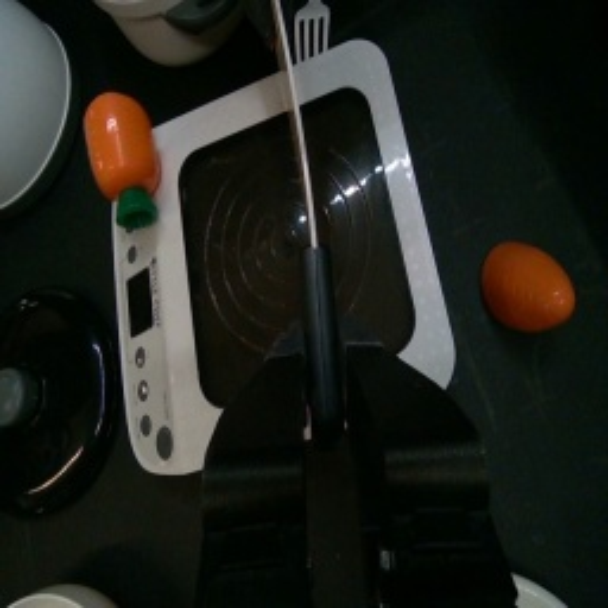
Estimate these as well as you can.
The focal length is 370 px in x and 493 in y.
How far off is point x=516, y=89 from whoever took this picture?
Roughly 200 millimeters.
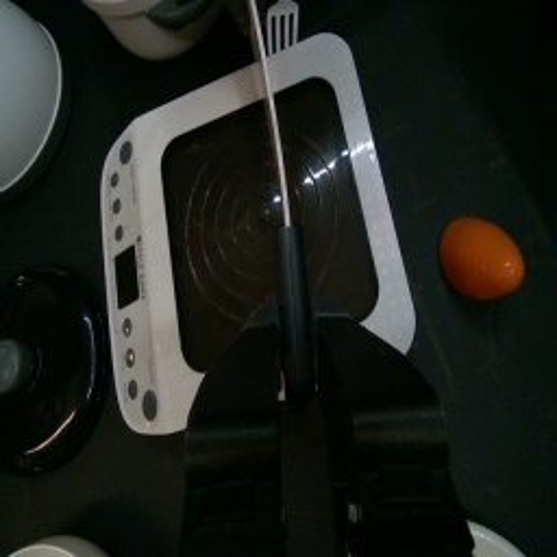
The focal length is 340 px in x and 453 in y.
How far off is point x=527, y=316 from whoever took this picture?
Roughly 177 millimeters.
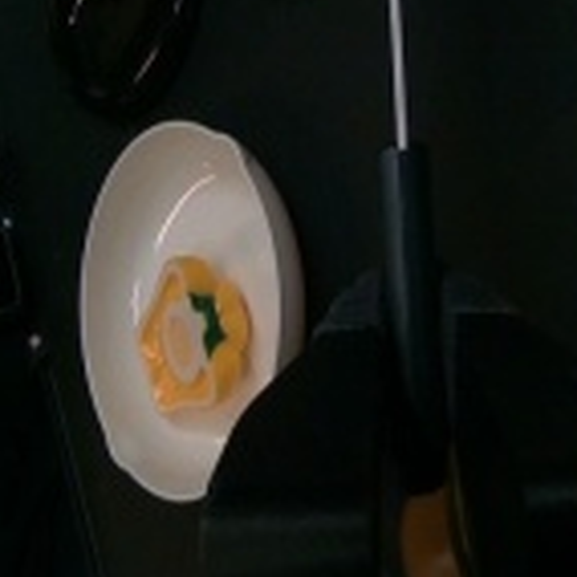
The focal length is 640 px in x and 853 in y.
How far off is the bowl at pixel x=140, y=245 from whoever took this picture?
Roughly 293 millimeters.
